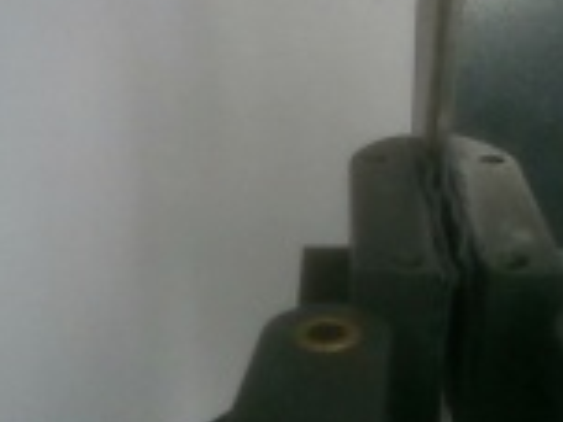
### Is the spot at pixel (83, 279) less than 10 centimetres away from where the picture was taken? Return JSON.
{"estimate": false}

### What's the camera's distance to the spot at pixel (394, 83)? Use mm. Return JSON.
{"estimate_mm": 217}

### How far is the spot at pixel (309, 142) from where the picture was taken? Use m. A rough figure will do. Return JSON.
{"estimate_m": 0.21}

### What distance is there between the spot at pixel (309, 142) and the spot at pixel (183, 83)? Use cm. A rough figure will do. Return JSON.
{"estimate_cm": 4}

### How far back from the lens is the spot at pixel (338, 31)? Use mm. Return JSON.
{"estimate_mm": 221}

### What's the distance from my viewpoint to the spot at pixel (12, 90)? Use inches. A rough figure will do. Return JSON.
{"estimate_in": 8}

